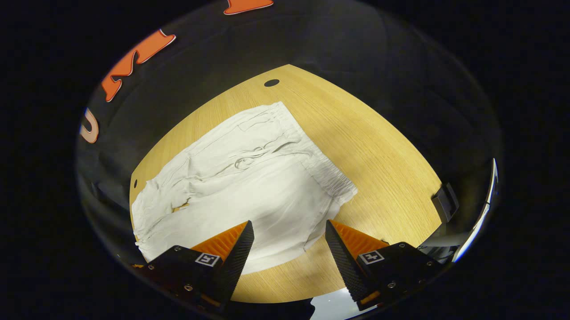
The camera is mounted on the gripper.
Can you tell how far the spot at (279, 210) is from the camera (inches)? ~8.1 in
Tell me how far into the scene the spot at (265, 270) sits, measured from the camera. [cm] ~17.6 cm
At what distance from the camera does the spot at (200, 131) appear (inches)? ~14.8 in
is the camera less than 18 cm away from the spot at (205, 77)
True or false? False
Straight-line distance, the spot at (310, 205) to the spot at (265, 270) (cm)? ~15.8 cm
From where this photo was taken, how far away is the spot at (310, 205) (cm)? ~20.1 cm
